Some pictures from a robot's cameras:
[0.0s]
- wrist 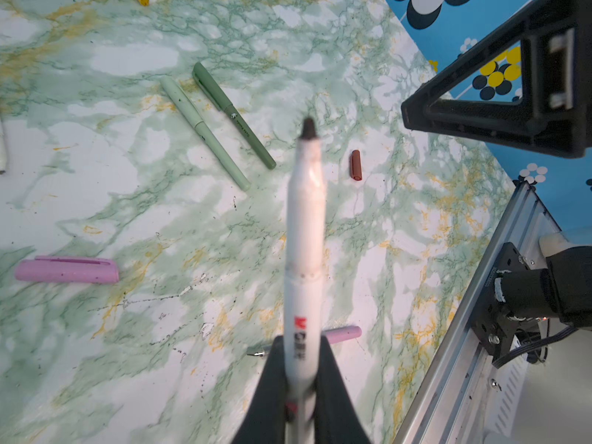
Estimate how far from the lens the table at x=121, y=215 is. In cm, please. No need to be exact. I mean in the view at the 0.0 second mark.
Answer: 21cm
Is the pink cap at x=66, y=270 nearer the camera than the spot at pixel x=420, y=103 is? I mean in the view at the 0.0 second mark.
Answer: no
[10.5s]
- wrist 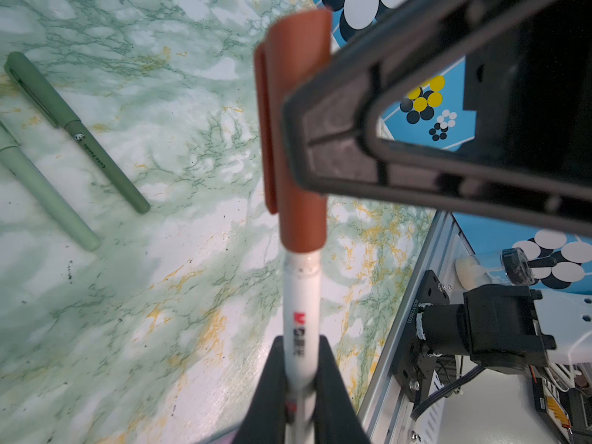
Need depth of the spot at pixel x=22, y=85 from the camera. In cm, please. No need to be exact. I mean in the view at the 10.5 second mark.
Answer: 18cm
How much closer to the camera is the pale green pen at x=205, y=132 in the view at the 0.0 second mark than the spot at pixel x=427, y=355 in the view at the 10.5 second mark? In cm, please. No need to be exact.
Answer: 11cm
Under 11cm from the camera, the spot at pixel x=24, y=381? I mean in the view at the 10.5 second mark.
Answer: no
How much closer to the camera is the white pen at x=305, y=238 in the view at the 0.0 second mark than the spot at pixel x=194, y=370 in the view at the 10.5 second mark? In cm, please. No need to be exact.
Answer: 15cm
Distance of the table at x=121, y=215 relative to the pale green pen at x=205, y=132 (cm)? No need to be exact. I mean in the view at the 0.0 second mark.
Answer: 11cm
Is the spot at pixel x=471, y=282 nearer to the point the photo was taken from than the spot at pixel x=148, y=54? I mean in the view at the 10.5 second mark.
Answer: no
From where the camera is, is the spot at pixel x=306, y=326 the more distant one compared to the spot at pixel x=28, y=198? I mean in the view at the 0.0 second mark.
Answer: no
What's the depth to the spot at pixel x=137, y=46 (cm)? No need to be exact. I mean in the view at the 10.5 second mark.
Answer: 24cm
